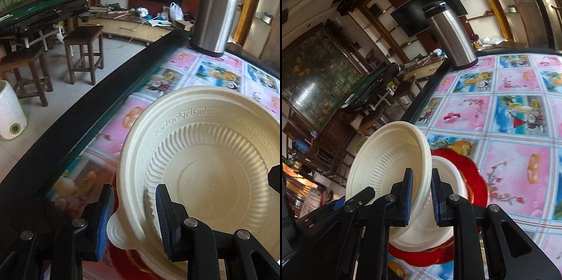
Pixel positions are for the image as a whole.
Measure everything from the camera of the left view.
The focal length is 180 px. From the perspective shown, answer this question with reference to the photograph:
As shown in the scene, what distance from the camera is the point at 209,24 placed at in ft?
1.418

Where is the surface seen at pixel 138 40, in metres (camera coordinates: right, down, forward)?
(-0.010, -1.337, 2.135)

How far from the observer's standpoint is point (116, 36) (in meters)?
2.195

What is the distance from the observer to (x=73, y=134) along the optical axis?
0.878 feet

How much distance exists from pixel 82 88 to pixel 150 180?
1543mm

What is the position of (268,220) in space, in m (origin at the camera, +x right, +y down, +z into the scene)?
(0.110, 0.068, 0.110)

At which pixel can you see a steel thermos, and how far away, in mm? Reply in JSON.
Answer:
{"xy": [215, 8], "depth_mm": 384}

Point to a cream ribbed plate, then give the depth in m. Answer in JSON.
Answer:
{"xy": [211, 167], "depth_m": 0.150}

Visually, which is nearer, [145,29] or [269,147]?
[269,147]

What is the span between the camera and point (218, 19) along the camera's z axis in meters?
0.409

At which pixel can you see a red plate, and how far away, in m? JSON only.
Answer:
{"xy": [137, 273], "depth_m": 0.135}

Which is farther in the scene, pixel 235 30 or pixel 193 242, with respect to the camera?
pixel 235 30

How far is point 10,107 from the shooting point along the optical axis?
992 mm

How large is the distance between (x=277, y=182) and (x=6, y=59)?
1.662 metres

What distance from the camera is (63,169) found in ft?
0.759

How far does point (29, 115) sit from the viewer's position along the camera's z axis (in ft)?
4.161

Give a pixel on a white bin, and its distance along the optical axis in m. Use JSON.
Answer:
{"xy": [3, 109], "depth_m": 0.944}

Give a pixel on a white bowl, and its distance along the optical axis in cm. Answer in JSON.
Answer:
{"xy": [119, 236], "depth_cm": 8.5}

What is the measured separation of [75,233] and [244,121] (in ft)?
0.504

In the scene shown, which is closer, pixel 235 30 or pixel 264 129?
pixel 264 129

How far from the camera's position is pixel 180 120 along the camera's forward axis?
140 millimetres

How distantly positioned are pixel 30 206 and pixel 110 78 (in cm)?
29.2
